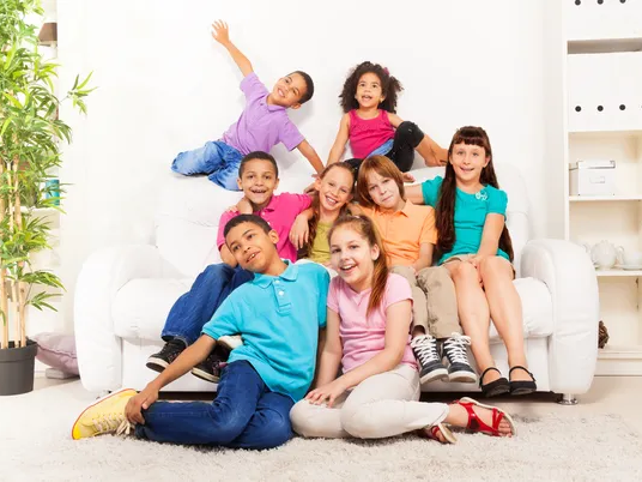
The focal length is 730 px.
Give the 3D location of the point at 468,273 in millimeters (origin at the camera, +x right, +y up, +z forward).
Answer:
(481, -107, 2394)

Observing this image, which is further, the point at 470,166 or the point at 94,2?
the point at 94,2

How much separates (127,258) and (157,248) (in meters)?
0.43

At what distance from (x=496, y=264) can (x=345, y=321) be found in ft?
1.89

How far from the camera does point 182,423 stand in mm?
1904

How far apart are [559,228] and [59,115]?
7.58 ft

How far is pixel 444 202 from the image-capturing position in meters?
2.71

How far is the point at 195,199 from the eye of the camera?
3.11m

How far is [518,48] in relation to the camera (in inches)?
133

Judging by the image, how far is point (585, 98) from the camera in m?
3.07

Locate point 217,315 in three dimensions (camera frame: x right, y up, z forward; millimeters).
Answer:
(-299, -216, 2112)

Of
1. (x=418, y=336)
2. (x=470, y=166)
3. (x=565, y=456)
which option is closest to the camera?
(x=565, y=456)

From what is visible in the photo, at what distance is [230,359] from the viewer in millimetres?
2105

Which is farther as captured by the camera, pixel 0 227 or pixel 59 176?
pixel 59 176

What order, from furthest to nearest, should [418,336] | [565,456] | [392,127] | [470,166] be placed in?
1. [392,127]
2. [470,166]
3. [418,336]
4. [565,456]

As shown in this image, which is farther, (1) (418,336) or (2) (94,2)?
(2) (94,2)

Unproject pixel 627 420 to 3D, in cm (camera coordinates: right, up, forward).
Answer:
(94, -55, 226)

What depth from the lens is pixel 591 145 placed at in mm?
3301

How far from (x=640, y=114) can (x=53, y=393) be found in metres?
2.60

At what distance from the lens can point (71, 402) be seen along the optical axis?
2.64m

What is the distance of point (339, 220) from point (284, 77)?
48.8 inches

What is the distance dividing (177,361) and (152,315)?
0.44 meters

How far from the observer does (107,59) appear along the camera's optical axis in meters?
3.49
